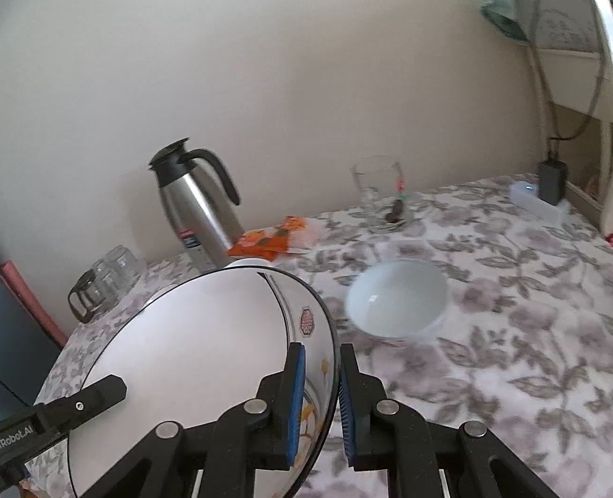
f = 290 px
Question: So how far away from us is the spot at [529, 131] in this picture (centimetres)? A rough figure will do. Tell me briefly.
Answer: The spot at [529, 131] has a depth from the camera of 46 cm.

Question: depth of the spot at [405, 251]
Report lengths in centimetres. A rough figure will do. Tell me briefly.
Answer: From the lens, the spot at [405, 251] is about 42 cm away.

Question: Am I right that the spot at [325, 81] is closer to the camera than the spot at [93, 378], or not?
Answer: nope

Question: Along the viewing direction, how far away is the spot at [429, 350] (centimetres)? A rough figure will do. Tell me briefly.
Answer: From the viewpoint of this photo, the spot at [429, 350] is 28 cm away.

